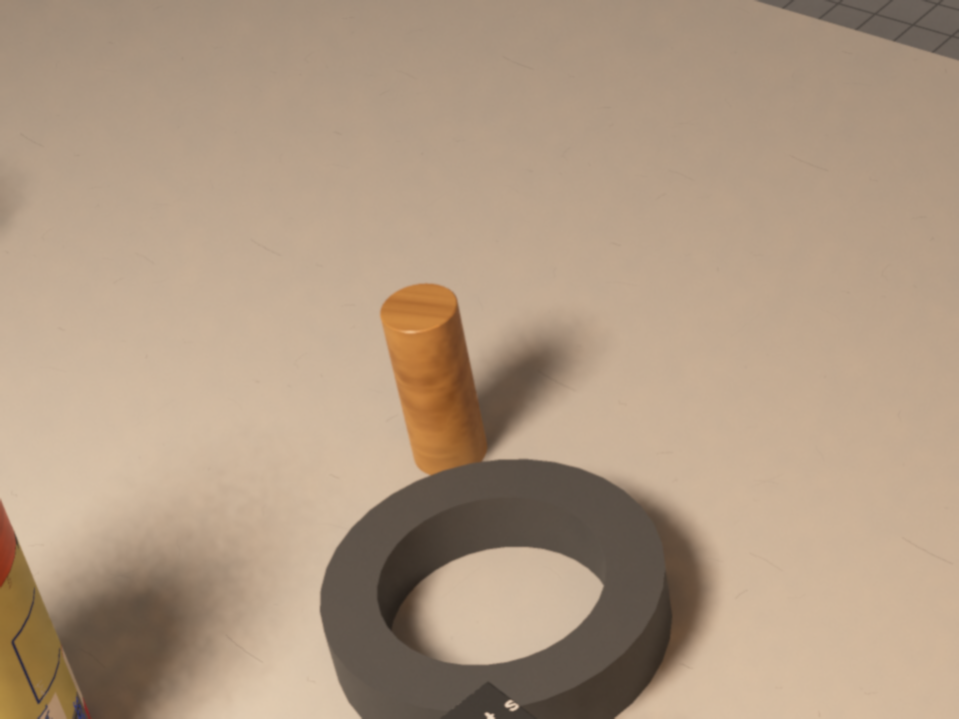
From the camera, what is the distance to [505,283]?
2.785 feet

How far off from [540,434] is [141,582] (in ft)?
0.51

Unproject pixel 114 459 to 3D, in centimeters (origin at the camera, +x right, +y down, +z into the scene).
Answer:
(-14.0, 3.8, 80.1)

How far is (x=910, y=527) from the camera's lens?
709mm

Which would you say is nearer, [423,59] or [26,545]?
[26,545]

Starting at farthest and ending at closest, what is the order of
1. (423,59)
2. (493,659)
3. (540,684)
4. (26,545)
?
(423,59)
(26,545)
(493,659)
(540,684)

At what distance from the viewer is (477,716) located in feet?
1.91

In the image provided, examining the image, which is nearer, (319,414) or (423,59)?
(319,414)

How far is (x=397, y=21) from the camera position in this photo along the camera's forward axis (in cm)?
102.4

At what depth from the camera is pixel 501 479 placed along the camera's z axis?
72.3cm

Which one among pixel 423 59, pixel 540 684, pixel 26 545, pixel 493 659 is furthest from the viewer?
pixel 423 59

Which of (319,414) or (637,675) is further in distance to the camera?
(319,414)

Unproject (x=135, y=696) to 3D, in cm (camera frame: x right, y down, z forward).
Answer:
(-11.6, 11.3, 70.4)

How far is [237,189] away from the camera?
93.2 cm

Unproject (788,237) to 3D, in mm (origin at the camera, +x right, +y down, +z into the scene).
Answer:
(124, -49, 843)

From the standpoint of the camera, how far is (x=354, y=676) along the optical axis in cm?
66.5

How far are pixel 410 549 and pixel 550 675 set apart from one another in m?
0.09

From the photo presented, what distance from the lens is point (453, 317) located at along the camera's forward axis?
2.380 ft

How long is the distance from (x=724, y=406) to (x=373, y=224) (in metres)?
0.20

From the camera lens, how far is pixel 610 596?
673 millimetres

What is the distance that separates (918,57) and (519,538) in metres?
0.33

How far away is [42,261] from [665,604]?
364mm
